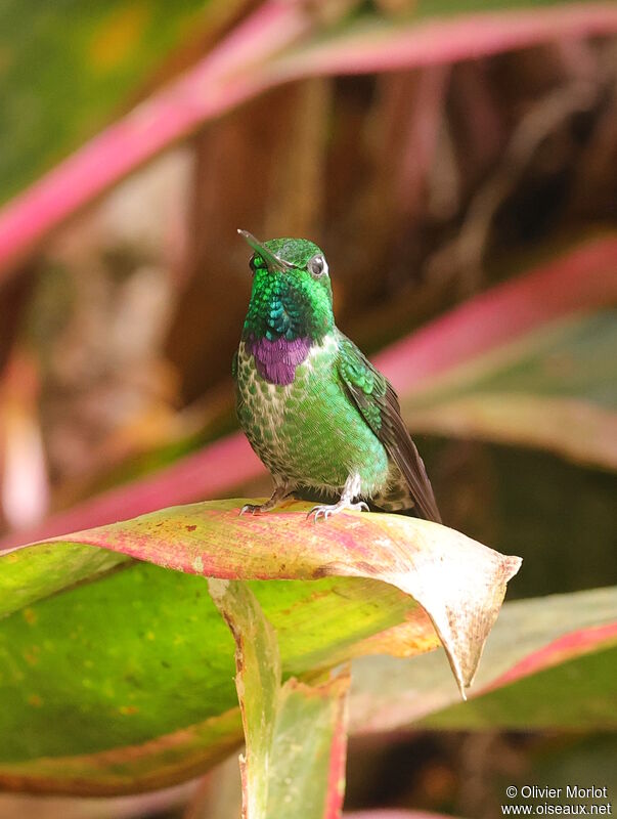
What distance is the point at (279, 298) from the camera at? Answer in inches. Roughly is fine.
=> Approx. 12 in
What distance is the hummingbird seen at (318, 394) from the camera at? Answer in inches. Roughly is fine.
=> Approx. 12 in
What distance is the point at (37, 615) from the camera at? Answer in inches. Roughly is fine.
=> Approx. 10 in
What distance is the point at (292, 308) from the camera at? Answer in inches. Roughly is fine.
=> Approx. 12 in
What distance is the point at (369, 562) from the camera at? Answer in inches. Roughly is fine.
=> Approx. 9 in
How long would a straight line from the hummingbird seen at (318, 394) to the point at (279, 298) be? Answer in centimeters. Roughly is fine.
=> Approx. 2 cm
